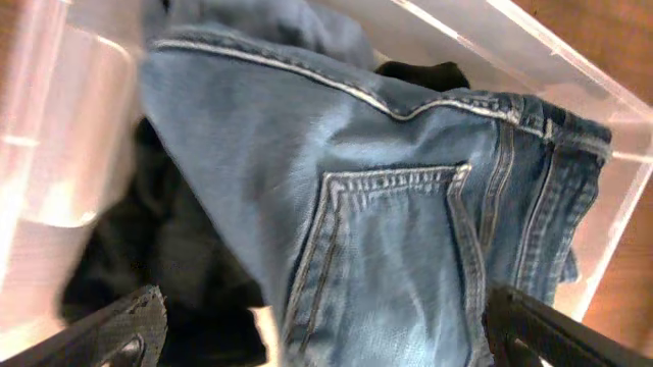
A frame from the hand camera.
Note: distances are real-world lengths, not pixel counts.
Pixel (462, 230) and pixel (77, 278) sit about 241 millimetres from each other.
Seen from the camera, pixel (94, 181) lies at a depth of 231 millimetres.
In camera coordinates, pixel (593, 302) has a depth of 545 millimetres.
